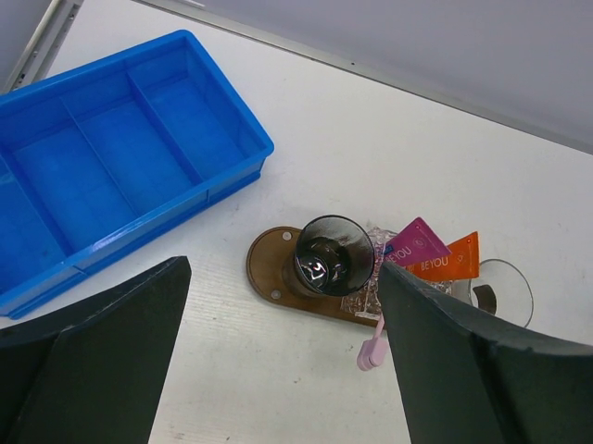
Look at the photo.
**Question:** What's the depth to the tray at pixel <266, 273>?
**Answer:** 0.448 m

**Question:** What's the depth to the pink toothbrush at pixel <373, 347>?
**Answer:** 0.327 m

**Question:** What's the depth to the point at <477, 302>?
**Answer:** 0.458 m

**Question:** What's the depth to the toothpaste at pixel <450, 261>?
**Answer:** 0.376 m

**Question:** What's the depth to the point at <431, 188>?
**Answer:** 0.577 m

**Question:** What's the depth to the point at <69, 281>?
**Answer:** 0.403 m

